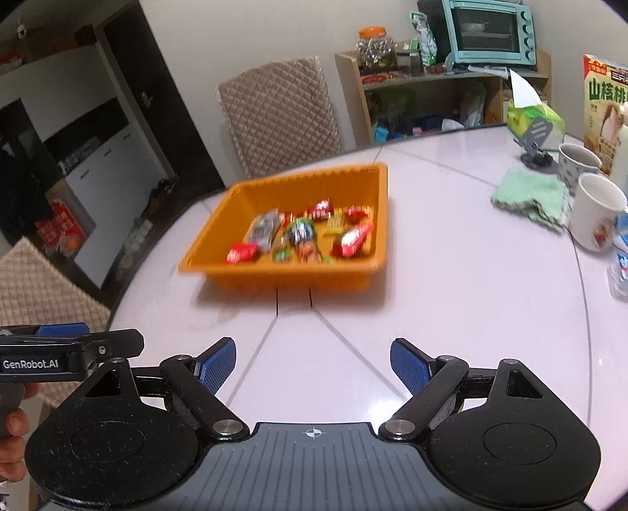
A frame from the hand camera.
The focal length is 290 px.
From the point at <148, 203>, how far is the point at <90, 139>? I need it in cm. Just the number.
92.6
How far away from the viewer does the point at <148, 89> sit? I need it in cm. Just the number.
224.8
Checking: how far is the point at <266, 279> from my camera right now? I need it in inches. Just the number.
14.8
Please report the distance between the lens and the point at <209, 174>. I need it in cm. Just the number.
274.3
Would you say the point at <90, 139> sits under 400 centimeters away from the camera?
Yes
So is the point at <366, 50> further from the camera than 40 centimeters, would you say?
Yes
